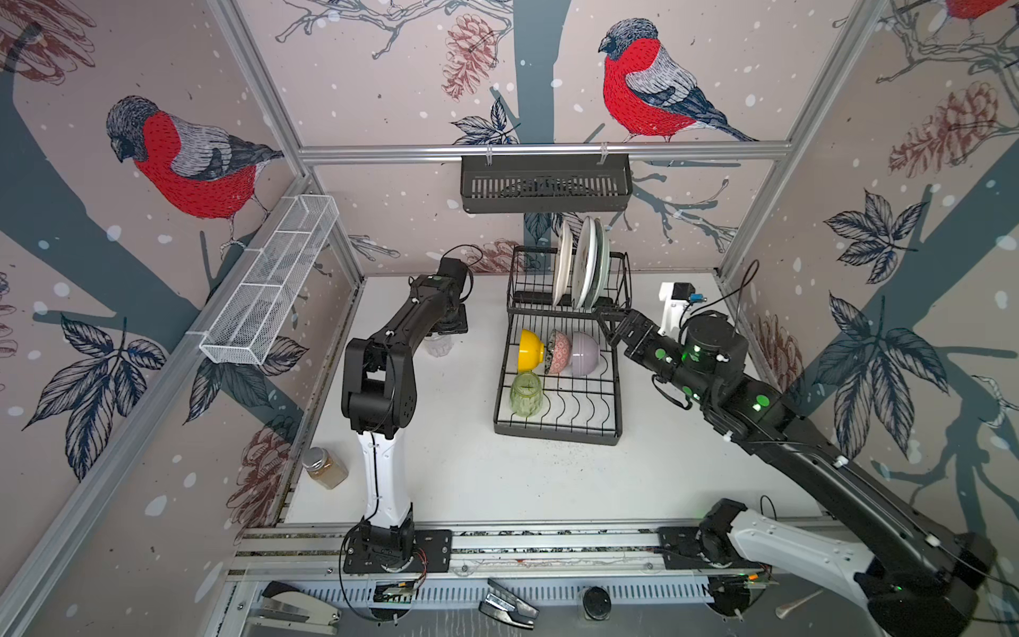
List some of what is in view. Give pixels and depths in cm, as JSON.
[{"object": "pale green plate", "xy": [603, 246], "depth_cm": 75.4}, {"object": "white plate blue rim", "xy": [586, 266], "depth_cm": 74.6}, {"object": "cream white plate", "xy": [563, 263], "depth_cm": 75.8}, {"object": "white wire mesh shelf", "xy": [275, 274], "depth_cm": 80.8}]
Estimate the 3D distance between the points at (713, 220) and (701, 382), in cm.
76.8
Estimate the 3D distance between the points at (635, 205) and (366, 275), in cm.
86.3
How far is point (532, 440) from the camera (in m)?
0.888
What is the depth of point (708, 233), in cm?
116.8
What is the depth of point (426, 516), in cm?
80.1
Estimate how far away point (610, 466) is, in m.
0.856
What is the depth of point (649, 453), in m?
0.869
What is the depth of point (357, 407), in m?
0.557
